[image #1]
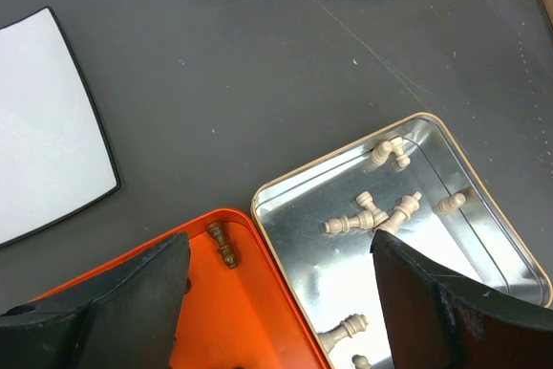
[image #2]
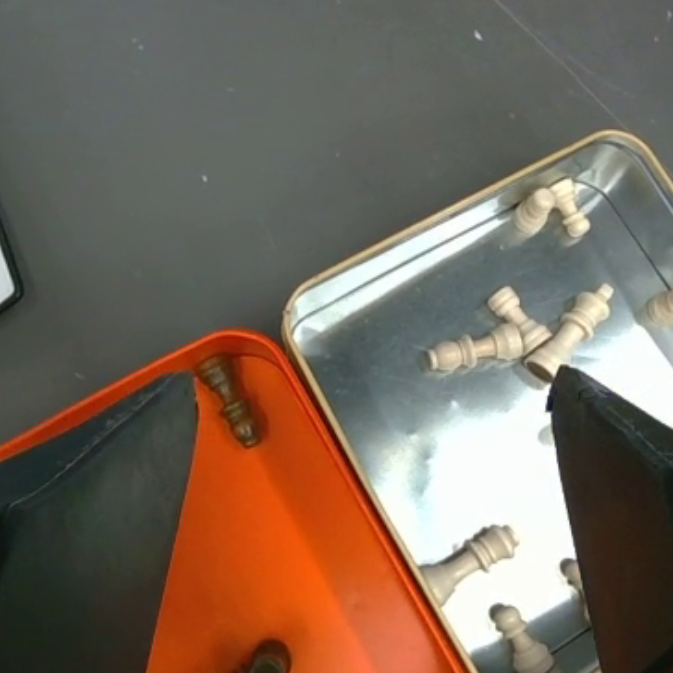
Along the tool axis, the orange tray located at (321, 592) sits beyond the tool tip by 0.020 metres.
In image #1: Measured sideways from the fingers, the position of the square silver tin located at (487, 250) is 0.191 metres right.
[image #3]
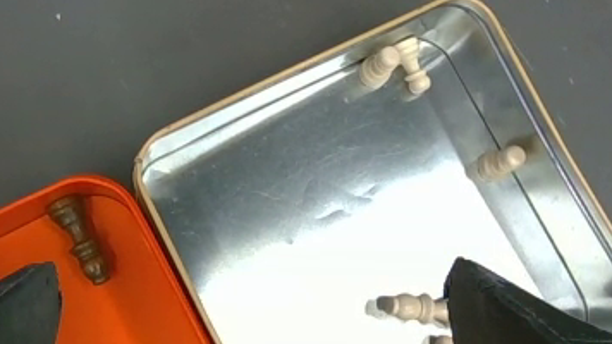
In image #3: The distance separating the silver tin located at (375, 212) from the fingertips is 0.201 metres.
